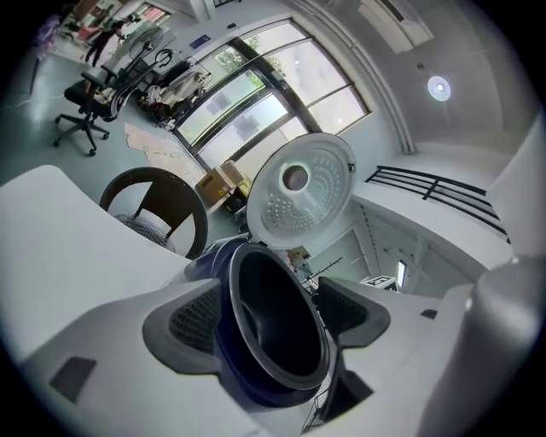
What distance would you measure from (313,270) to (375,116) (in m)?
5.758

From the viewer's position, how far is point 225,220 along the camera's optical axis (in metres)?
2.674

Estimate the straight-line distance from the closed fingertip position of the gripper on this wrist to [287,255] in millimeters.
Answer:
3264

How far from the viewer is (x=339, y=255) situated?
14.604 feet

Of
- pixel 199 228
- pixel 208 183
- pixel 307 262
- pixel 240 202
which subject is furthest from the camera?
pixel 307 262

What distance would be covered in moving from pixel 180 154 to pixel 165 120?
1011mm

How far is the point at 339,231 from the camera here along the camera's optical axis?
4033 mm

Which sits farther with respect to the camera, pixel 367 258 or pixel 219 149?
pixel 367 258

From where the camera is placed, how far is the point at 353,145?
3.108m

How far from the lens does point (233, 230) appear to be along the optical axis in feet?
8.986

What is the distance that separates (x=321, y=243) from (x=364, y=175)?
2.612 meters

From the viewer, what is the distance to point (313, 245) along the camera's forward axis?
413.9 cm

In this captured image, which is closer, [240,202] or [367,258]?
[240,202]

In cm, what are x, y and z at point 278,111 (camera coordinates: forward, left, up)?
(286.2, -15.9, 278.0)

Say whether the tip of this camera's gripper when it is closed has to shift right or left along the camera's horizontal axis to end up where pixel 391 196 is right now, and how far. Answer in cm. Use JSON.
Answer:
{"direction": "right", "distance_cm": 244.5}

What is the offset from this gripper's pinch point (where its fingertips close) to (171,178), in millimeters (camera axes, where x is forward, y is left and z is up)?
(504, 586, 271)

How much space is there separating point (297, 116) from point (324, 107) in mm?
923

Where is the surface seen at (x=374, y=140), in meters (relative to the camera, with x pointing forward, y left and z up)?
(3.058, -3.177, 2.377)

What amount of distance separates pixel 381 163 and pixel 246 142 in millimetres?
4248

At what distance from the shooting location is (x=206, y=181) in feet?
7.788

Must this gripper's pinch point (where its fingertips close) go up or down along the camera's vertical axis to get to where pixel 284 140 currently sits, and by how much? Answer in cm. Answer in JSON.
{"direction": "up", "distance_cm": 211.8}

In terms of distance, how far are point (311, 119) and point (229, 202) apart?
10.289ft

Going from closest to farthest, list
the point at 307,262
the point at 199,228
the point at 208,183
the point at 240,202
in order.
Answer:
1. the point at 199,228
2. the point at 208,183
3. the point at 240,202
4. the point at 307,262

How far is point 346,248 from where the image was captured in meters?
4.369

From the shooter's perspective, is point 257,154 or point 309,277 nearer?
point 257,154

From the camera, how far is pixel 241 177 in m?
2.854

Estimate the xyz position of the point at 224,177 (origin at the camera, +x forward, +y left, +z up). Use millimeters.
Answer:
(2475, 963, 787)
